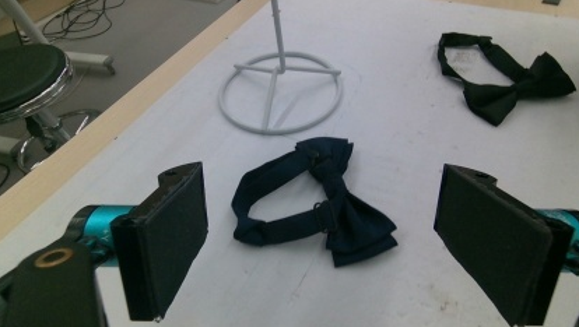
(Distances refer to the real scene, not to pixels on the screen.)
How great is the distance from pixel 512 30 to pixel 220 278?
0.437m

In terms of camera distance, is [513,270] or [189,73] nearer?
[513,270]

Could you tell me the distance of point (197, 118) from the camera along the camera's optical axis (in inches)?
12.82

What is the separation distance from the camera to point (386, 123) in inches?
11.65

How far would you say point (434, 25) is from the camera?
1.286 feet

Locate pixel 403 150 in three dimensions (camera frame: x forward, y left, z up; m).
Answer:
(0.274, -0.103, 0.012)

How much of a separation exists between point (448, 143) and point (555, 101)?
12.5 centimetres

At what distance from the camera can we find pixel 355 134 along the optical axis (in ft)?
0.955

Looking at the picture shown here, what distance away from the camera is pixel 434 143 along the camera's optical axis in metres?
0.276

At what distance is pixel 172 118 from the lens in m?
0.329

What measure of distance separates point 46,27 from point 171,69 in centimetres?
215.8

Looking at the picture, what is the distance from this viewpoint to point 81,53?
1.550 m

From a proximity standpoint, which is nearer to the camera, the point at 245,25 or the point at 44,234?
the point at 44,234

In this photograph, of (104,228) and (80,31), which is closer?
(104,228)

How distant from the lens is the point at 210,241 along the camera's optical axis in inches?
9.37

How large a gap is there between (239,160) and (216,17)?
177.5 cm

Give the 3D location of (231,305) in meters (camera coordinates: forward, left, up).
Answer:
(0.207, 0.040, -0.097)
